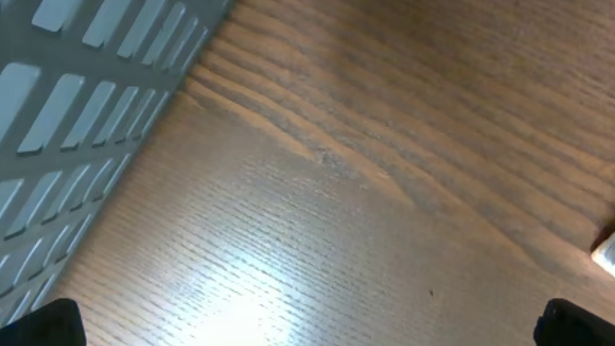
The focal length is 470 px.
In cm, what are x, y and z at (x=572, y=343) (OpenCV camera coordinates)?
(4.6, 2.9, 8.1)

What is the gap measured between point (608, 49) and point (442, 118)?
9.9cm

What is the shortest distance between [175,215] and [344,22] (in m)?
0.152

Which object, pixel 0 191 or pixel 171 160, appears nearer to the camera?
pixel 0 191

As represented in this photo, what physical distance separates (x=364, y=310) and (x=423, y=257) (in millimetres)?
47

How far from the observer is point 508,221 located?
268 millimetres

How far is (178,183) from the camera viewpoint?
281mm

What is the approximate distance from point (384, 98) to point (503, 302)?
0.443ft

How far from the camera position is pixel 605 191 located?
263 mm

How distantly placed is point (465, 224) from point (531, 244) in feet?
0.128

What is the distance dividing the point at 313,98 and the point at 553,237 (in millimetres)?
158

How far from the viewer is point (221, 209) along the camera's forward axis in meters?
0.280

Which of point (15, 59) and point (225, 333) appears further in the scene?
point (225, 333)

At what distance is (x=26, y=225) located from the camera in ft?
0.624

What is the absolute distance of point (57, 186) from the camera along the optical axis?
0.195 metres

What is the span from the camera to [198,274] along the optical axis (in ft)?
0.927

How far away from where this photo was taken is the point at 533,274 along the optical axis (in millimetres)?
268

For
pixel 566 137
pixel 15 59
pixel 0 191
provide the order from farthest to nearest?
pixel 566 137 > pixel 0 191 > pixel 15 59

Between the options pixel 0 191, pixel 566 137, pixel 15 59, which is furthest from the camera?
pixel 566 137

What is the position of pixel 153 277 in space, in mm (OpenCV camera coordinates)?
(-93, 63, 285)

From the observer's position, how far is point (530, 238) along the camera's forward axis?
26.7cm

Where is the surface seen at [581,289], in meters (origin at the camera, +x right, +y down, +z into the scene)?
(0.155, 0.066, 0.266)
